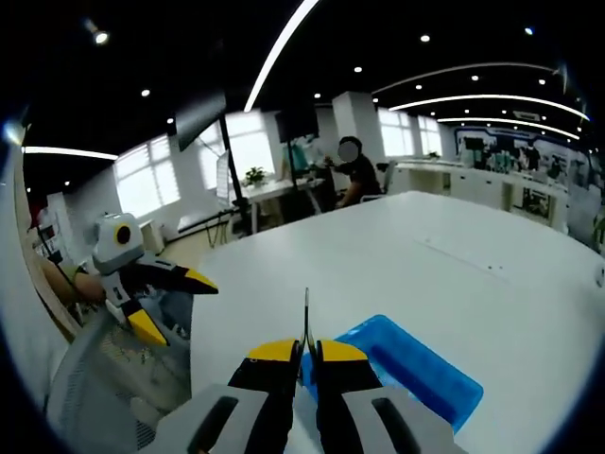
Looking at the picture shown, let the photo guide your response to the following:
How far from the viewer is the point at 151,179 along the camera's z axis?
3.191 meters

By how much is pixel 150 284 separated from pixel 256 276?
274 mm

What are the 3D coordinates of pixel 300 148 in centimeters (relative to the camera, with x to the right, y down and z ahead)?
(-4.9, -89.6, 178.2)

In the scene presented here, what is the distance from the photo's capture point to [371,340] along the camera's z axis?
0.225 m

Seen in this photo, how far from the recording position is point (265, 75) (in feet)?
6.918

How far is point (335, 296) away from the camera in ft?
1.160

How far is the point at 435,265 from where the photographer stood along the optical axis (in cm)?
36.9

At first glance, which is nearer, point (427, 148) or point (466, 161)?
point (466, 161)

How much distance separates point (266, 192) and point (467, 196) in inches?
96.55

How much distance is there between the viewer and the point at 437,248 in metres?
0.431

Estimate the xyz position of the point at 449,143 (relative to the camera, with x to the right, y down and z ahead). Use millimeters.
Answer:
(5204, -3560, 5156)

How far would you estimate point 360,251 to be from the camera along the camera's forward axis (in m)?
0.496

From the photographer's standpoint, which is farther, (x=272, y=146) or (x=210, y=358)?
(x=272, y=146)

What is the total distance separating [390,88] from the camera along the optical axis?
3.156m

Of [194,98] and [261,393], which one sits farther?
[194,98]

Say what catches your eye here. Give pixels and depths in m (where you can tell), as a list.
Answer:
- tweezers (306, 318)
- container (416, 370): 0.166 m

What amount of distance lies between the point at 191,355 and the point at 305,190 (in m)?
2.266

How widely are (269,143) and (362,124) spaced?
2019 mm
